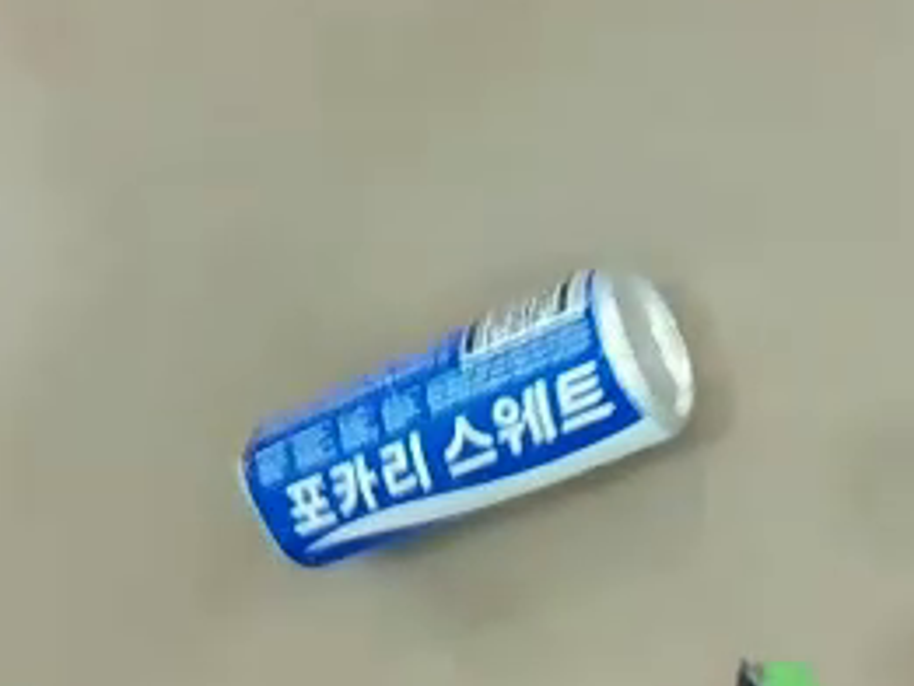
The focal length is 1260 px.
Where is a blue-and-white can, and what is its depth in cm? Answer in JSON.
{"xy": [562, 383], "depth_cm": 33.1}
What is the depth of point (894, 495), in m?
0.327
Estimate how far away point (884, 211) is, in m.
0.339
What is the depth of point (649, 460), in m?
0.368
